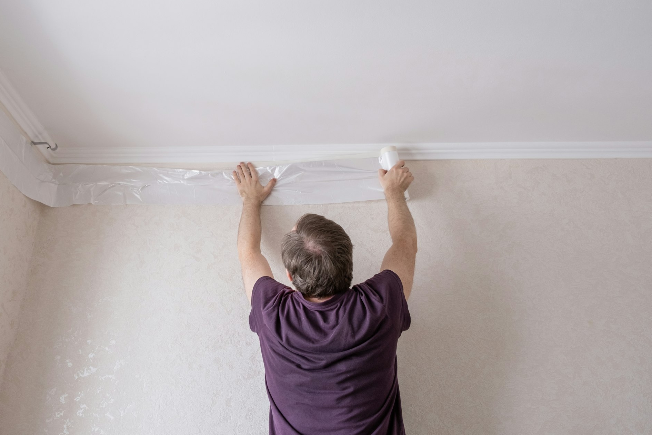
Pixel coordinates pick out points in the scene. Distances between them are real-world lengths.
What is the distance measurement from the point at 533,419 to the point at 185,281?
1332 millimetres

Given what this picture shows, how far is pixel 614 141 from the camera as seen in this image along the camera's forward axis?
6.00 feet

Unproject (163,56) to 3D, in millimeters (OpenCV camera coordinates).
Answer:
(-485, -478, 1307)

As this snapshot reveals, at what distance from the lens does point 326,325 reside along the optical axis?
1.14m

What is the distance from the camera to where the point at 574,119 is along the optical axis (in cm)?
166

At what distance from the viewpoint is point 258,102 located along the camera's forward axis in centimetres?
150

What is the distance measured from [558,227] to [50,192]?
200cm

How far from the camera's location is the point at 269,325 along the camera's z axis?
119 centimetres

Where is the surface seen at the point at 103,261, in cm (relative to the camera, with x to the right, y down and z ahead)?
(-83, 16, 164)

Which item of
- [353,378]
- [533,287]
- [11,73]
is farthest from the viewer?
[533,287]

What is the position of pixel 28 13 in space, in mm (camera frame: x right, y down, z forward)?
(-788, -539, 1163)

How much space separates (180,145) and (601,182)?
5.69 ft

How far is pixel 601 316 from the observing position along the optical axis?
166 cm

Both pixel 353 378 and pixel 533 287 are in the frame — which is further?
pixel 533 287

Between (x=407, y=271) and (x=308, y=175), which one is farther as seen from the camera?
(x=308, y=175)

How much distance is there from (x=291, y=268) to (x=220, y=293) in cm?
51

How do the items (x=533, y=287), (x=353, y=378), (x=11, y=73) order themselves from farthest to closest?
(x=533, y=287) → (x=11, y=73) → (x=353, y=378)

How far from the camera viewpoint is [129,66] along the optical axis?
1340 mm

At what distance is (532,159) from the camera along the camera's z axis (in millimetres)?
1829

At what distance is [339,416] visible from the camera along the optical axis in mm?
1104

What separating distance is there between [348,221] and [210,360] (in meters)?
0.71

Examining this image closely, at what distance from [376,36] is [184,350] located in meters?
1.21

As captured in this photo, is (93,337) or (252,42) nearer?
(252,42)
